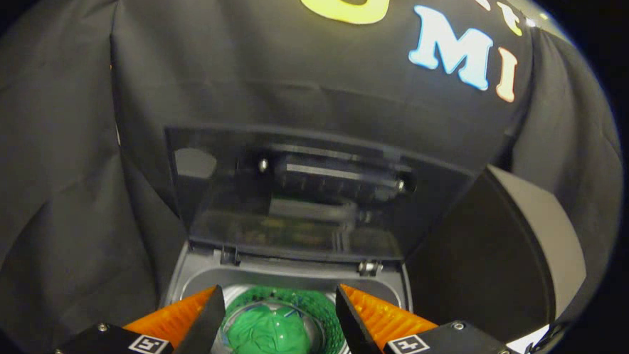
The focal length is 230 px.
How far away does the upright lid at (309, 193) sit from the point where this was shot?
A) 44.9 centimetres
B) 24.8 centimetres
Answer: B) 24.8 centimetres
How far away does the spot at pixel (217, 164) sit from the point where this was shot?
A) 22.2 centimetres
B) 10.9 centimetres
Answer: A) 22.2 centimetres
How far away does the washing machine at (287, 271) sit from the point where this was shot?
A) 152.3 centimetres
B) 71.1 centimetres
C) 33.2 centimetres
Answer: C) 33.2 centimetres
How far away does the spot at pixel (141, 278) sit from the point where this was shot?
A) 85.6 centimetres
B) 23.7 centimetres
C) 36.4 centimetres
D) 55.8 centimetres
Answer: D) 55.8 centimetres
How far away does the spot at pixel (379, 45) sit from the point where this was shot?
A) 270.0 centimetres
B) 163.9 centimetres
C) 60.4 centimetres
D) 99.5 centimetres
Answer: C) 60.4 centimetres
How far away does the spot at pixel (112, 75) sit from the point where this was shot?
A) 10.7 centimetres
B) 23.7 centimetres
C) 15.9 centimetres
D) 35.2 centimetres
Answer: D) 35.2 centimetres
